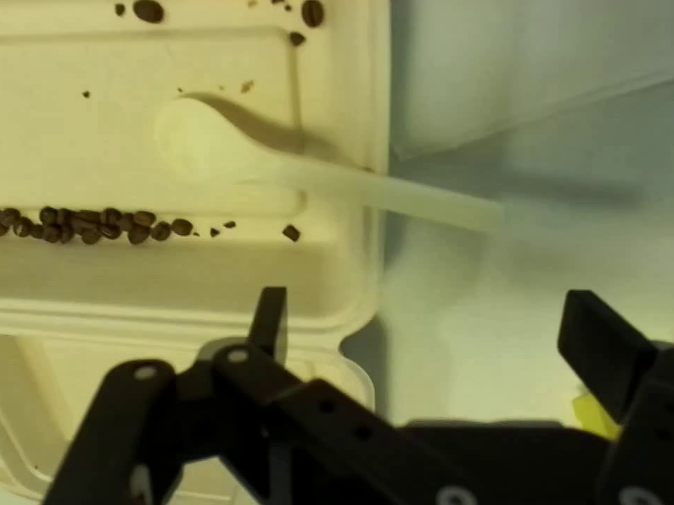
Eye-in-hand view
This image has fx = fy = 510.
the white plastic spoon at (210, 150) depth from viewpoint = 21.9 cm.
pixel (510, 122) depth (from camera) = 19.7 cm.
greater camera distance (pixel (86, 322), pixel (25, 351)) = Pixel (25, 351).
distance camera to pixel (161, 80) = 20.8 cm.
measured depth of pixel (472, 261) = 22.9 cm.
depth at pixel (34, 118) = 22.6 cm.
